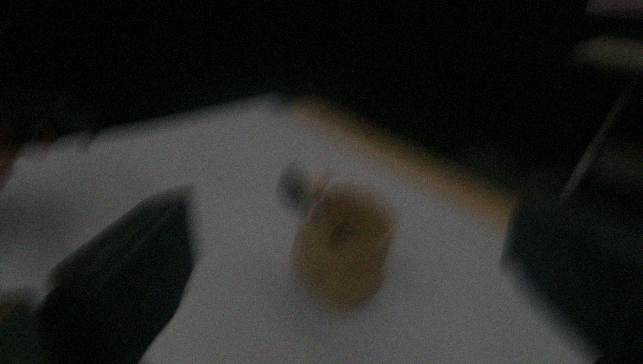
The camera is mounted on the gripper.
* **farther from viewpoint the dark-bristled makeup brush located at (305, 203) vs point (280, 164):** point (280, 164)
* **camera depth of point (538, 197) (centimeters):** 8.0
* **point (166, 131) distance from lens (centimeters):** 54.7
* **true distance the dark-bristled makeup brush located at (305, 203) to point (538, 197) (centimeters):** 16.6
